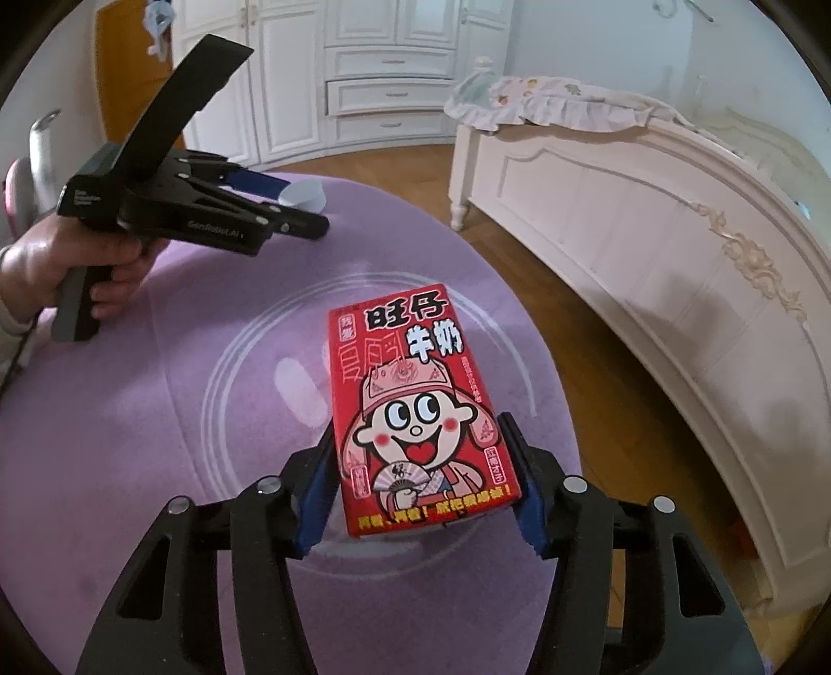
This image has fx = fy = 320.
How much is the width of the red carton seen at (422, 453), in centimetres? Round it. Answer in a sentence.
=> Width-wise, the red carton seen at (422, 453) comes in at 5cm.
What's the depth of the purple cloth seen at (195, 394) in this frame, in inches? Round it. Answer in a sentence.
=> The distance between the lens and the purple cloth seen at (195, 394) is 5in.
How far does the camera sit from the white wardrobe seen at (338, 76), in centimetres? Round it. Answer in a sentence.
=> Seen from the camera, the white wardrobe seen at (338, 76) lies at a depth of 136cm.
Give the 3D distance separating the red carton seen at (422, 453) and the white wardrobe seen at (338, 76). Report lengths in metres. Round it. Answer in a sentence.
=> The red carton seen at (422, 453) and the white wardrobe seen at (338, 76) are 2.12m apart.
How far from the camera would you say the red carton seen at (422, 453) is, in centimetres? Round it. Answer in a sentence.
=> Seen from the camera, the red carton seen at (422, 453) lies at a depth of 9cm.
